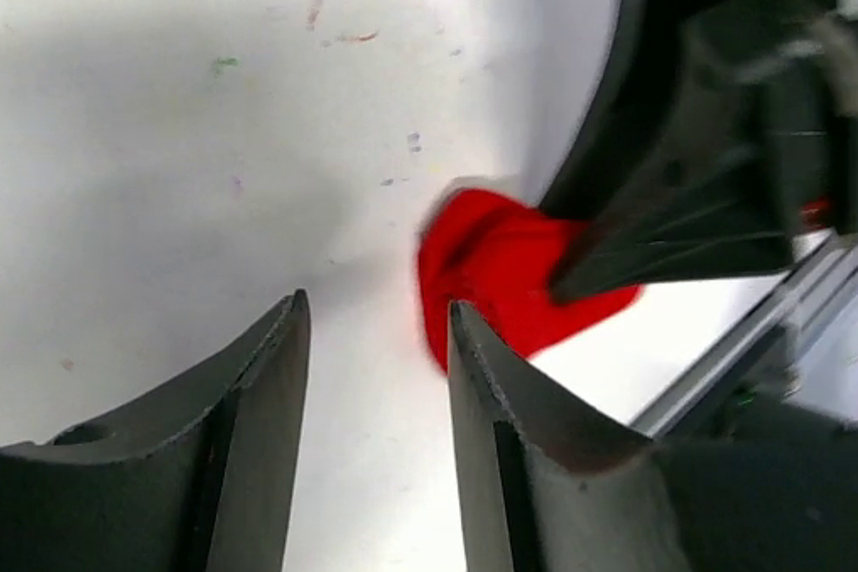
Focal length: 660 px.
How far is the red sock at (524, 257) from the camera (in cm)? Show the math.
Actual span ≈ 5.1 cm
Edges: (516, 202), (538, 349)
Apparent span = √((538 − 516)² + (349 − 202)²) = 149 px
Distance from the camera = focal length × actual span ÷ apparent span = 660 × 5.1 ÷ 149 = 22.6 cm
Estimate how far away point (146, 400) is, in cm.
8.8
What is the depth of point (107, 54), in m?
0.144
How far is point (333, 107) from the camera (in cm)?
18.7
